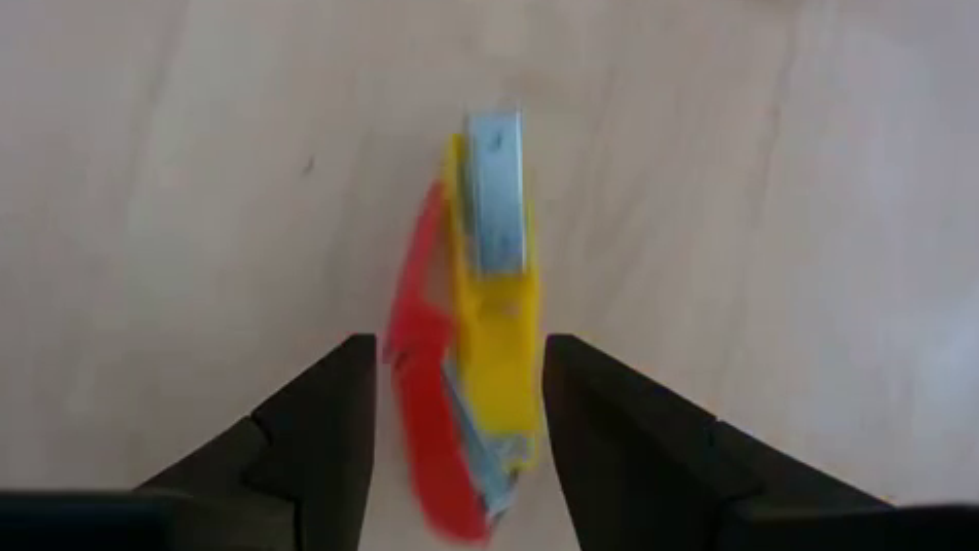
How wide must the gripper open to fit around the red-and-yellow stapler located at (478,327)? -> 3 centimeters.
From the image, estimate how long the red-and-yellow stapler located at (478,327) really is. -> 9 centimeters.
